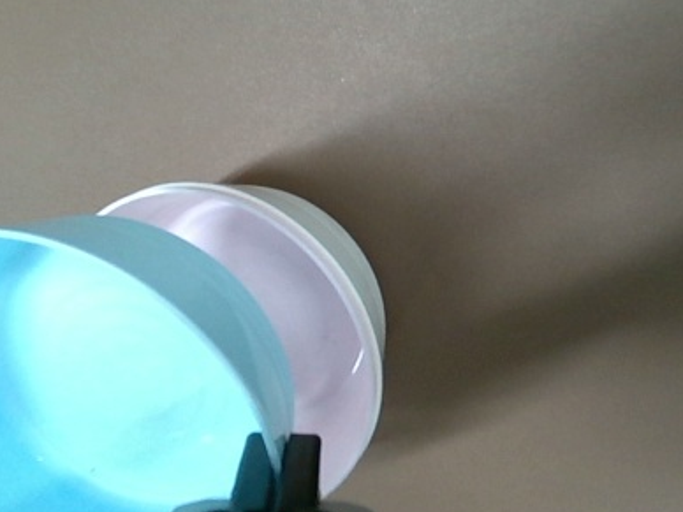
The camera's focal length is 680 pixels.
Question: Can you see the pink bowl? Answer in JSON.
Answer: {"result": true}

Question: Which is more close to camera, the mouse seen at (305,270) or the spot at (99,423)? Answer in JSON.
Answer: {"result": null}

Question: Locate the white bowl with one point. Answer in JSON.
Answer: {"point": [354, 252]}

